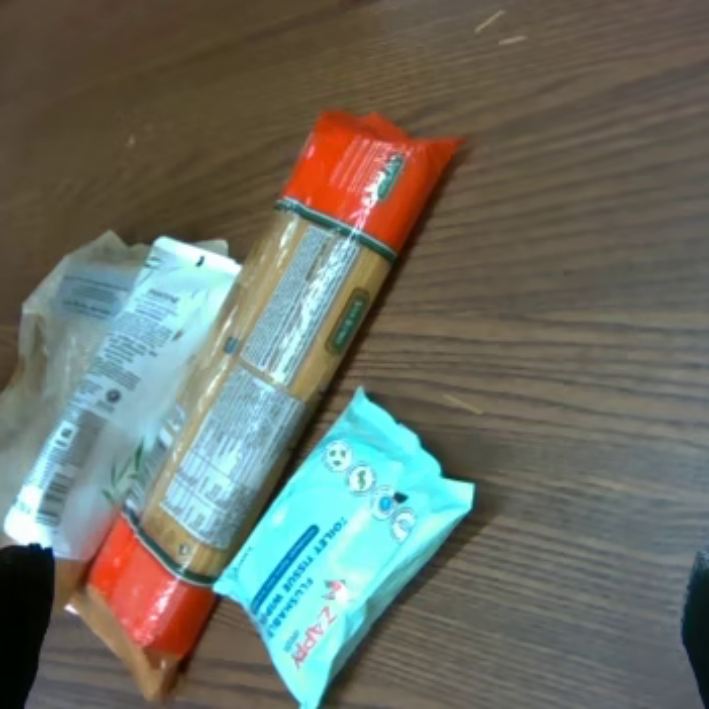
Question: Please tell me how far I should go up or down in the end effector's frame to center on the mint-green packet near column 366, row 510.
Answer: Down by 0.108 m.

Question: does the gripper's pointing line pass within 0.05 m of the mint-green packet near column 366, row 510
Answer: Nope.

